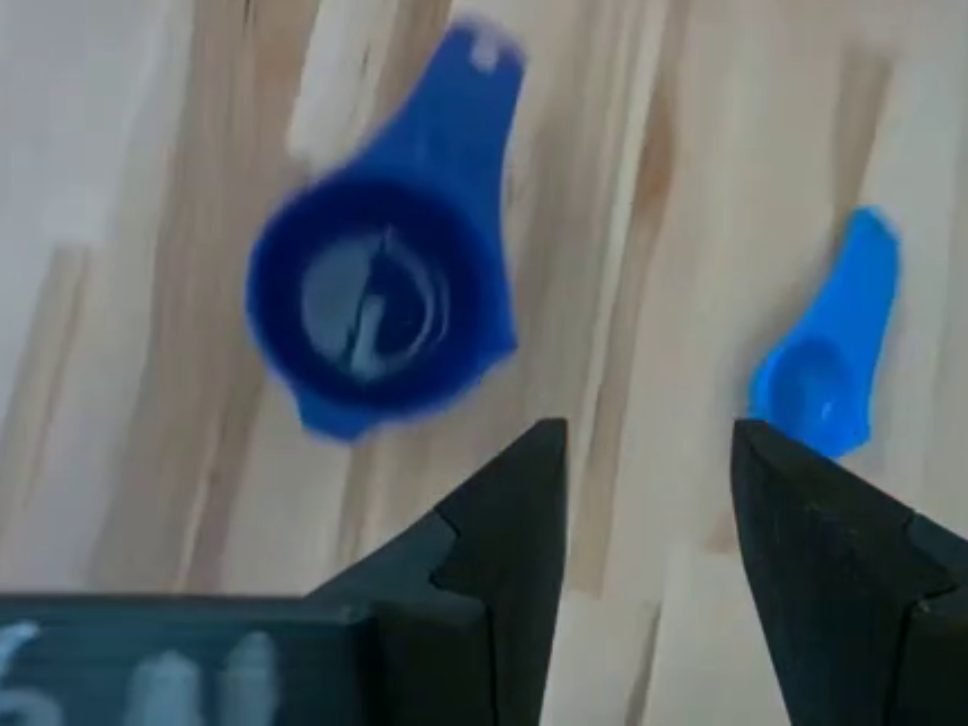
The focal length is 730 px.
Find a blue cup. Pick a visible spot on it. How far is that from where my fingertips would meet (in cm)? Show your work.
Where the fingertips would meet: pixel (660, 455), depth ≈ 11.0 cm
Blue cup: pixel (380, 309), depth ≈ 24.1 cm
Forward = object depth − fingertip depth = 24.1 − 11.0 = 13.1 cm
Right of the fingertips ≈ -8.0 cm
Down from the fingertips ≈ -2.5 cm
Distance = √(forward² + right² + down²) = √(13.1² + (-8.0)² + (-2.5)²) = 15.6 cm
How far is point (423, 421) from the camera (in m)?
0.263
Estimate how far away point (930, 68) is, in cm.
37.1
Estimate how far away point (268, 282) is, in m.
0.208
